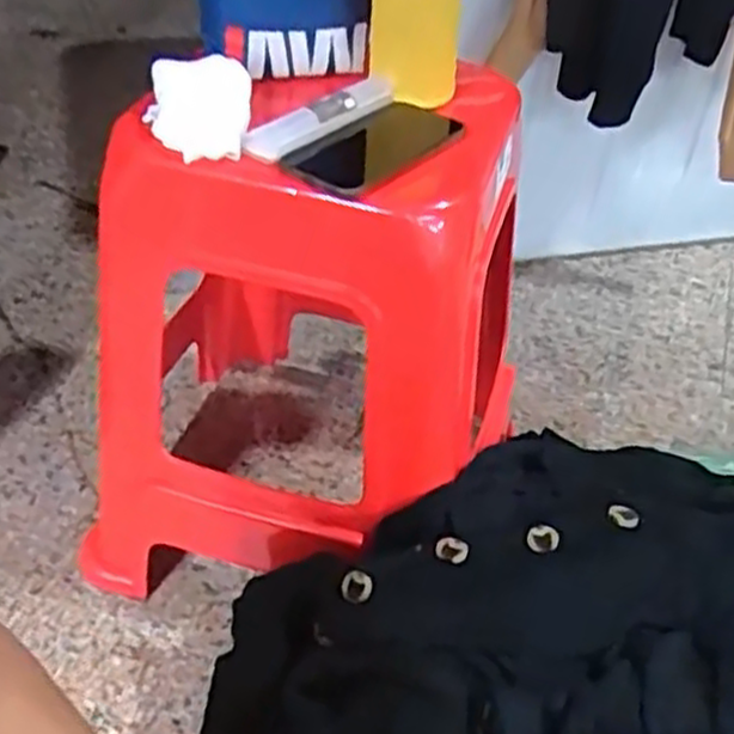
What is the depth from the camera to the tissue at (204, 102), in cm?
70.1
